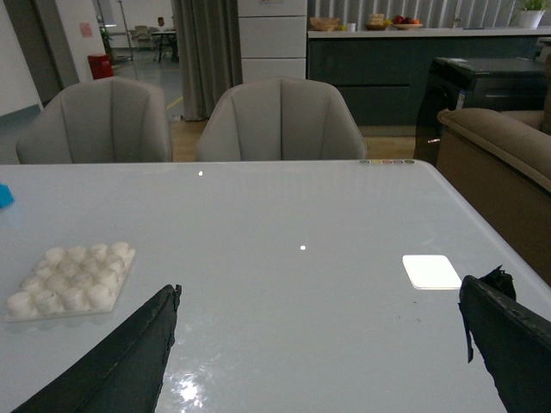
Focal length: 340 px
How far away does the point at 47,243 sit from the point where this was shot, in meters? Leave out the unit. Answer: 0.587
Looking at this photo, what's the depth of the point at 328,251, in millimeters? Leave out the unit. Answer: 554
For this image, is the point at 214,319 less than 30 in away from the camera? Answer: Yes
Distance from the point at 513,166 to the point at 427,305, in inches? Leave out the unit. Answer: 36.6
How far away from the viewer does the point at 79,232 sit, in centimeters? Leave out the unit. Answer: 61.5
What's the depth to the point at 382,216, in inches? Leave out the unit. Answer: 25.5
